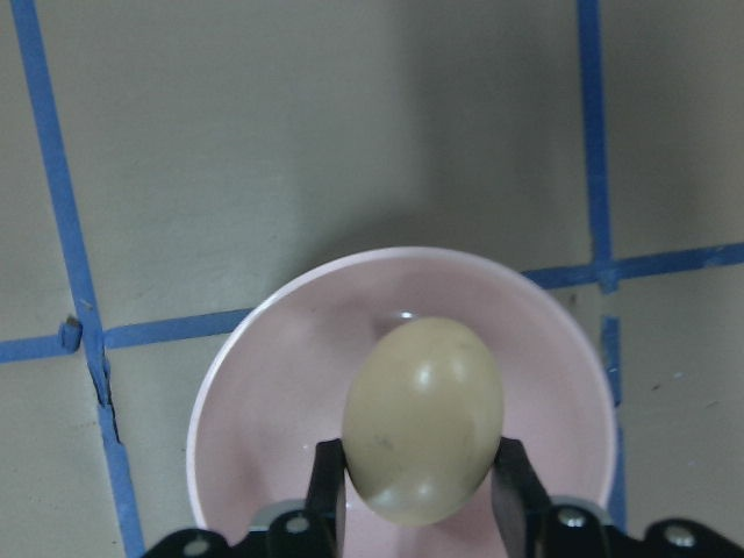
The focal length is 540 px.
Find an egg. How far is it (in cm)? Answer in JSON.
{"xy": [424, 400], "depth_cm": 15.7}
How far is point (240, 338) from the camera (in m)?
0.178
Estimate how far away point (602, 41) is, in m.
0.235
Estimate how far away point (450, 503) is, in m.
0.160
